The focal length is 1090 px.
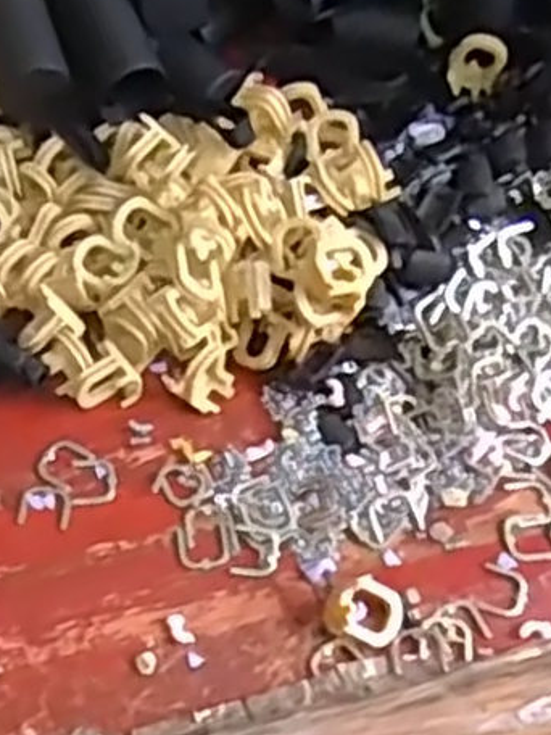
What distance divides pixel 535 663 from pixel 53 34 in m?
0.304

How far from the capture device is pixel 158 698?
1.191ft

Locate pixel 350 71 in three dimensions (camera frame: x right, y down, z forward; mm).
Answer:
(33, -131, 517)

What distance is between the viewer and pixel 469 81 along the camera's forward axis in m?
0.516

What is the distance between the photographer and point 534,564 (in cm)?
40.4

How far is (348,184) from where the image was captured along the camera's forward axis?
46.5 cm

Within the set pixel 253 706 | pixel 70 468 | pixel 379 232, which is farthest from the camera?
pixel 379 232

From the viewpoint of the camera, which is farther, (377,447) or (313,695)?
(377,447)

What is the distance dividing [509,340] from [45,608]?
21.1 cm

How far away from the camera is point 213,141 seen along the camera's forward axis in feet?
1.496

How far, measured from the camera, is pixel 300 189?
448mm

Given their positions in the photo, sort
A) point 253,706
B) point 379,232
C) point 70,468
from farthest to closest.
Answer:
1. point 379,232
2. point 70,468
3. point 253,706

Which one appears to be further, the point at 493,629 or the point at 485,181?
the point at 485,181

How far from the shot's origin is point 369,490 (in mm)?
410

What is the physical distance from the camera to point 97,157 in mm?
460

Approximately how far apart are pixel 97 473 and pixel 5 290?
0.269ft

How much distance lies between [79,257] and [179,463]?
0.298ft

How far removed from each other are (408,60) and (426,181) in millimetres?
75

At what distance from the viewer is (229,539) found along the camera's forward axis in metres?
0.396

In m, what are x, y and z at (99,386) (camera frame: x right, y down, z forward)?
(-0.068, 0.007, 0.416)

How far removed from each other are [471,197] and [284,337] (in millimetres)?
101

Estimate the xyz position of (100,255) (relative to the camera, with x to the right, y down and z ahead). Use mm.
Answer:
(-70, -44, 440)

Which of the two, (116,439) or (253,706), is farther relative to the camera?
(116,439)
